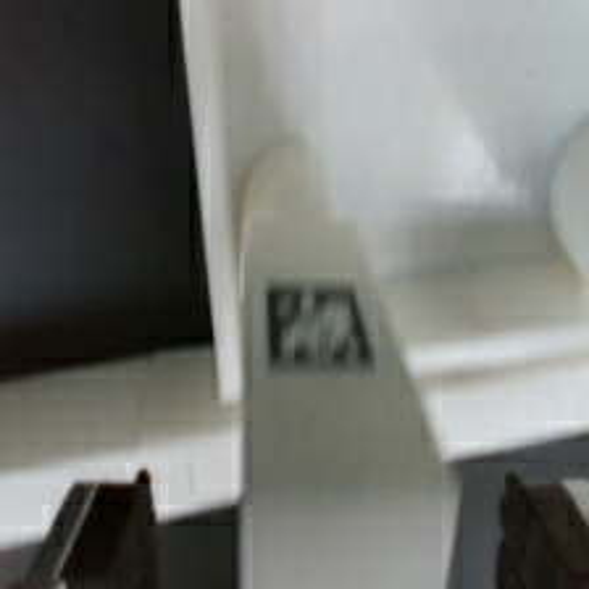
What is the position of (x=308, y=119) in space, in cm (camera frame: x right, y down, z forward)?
(0.3, -3.2, 14.1)

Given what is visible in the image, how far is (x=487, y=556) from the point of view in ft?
0.771

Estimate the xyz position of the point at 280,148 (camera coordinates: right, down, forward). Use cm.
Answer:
(-0.6, -2.8, 14.4)

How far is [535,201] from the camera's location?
0.160 metres

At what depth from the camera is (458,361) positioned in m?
0.148

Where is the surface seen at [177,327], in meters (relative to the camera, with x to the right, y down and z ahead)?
(-0.048, 0.008, 0.163)

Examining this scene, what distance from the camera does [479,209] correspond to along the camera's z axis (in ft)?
0.522

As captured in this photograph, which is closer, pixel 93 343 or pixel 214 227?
pixel 214 227

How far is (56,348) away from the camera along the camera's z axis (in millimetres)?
161

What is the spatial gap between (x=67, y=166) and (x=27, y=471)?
0.196ft

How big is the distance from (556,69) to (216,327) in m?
0.126

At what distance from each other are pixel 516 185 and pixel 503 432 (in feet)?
0.174

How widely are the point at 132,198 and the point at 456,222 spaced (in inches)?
4.69

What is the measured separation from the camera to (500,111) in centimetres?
14.7

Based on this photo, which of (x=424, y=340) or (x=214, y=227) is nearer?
(x=214, y=227)

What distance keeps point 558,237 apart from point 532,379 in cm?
3.5

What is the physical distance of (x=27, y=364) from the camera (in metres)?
0.162

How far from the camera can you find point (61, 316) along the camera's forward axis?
0.514 feet

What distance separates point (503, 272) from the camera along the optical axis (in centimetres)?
16.5

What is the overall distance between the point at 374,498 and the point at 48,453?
0.408 feet

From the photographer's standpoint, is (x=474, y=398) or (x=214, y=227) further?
(x=474, y=398)
